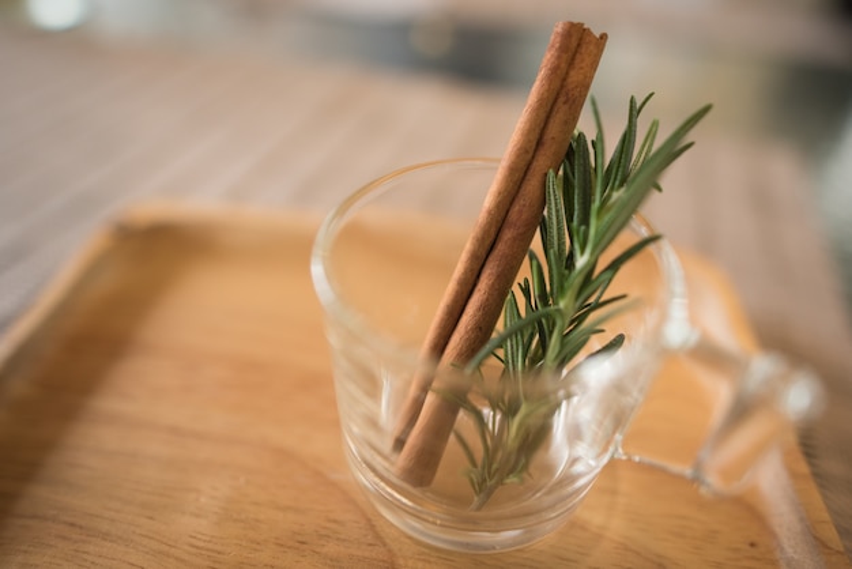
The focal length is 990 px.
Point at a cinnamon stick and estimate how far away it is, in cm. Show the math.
Position in the image: (506, 236)
Edges: (408, 481), (584, 27)
Span in the image = √((584 − 408)² + (481 − 27)²) = 487 px
Real span ≈ 9.6 cm
Distance = focal length × real span / span in the image = 990 × 9.6 / 487 = 19.5 cm
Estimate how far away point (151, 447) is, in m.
0.220
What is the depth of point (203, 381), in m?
0.236
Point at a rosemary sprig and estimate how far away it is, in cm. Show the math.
Position in the image: (564, 296)
Edges: (474, 508), (649, 95)
Span in the image = √((649 − 474)² + (508 − 95)²) = 449 px
Real span ≈ 8.4 cm
Distance = focal length × real span / span in the image = 990 × 8.4 / 449 = 18.5 cm
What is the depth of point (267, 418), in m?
0.228
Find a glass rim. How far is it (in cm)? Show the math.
Position in the image: (398, 350)
Edges: (310, 255), (683, 282)
Span in the image = √((683 − 310)² + (282 − 255)²) = 374 px
Real span ≈ 7.0 cm
Distance = focal length × real span / span in the image = 990 × 7.0 / 374 = 18.5 cm
